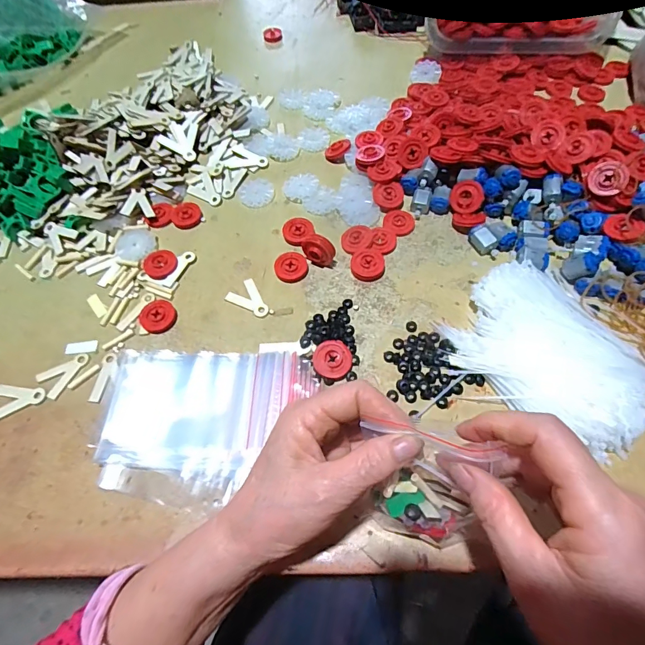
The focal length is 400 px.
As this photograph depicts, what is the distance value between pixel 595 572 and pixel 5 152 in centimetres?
58.8

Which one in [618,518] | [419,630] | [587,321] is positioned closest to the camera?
[618,518]

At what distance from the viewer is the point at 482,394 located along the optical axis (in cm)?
32.9

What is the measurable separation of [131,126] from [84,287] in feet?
0.64

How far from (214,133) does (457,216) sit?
302 millimetres

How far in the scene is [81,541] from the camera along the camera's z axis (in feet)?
0.95

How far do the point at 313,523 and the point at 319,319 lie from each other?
19.0cm

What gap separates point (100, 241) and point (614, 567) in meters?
0.47

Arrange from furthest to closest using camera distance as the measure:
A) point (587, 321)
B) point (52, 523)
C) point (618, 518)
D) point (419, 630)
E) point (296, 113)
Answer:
point (419, 630), point (296, 113), point (587, 321), point (52, 523), point (618, 518)

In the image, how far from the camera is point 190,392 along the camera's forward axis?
1.111 feet

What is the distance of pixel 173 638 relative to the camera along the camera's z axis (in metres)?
0.23

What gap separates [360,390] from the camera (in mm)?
235

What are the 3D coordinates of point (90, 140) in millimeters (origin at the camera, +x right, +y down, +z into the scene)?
(-264, -208, 455)

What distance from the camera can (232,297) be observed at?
1.260ft

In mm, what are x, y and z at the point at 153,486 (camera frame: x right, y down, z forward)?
(-130, 126, 307)

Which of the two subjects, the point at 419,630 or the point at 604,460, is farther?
the point at 419,630

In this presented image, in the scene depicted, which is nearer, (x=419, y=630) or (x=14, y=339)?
(x=14, y=339)

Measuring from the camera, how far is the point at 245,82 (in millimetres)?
547

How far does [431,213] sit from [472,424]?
28.1 cm

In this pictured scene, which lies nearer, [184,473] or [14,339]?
[184,473]

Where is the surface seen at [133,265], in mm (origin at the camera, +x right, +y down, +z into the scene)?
(-191, -58, 406)

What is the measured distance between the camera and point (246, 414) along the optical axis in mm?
323

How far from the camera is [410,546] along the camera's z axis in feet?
0.90
